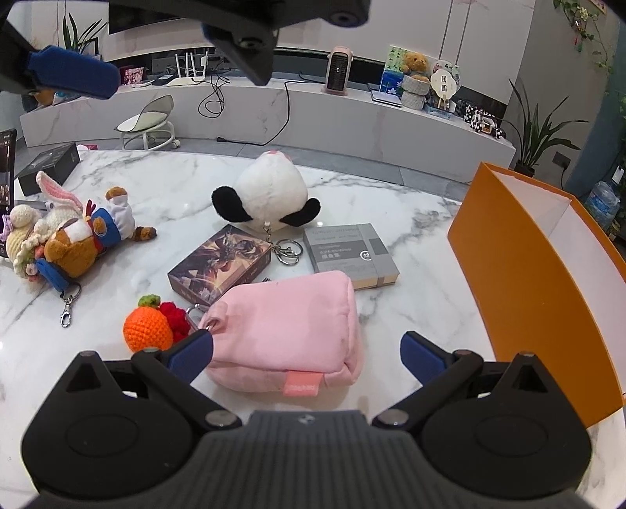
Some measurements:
What depth does the camera see the point at (445, 467) at in centimeters?
That's 4.0 centimetres.
From the camera, how far is the point at (232, 194) in centimeters?
The depth is 28.7 centimetres.
What's the distance from my viewpoint to the point at (184, 71) in centimeters?
Depth: 128.4 centimetres.
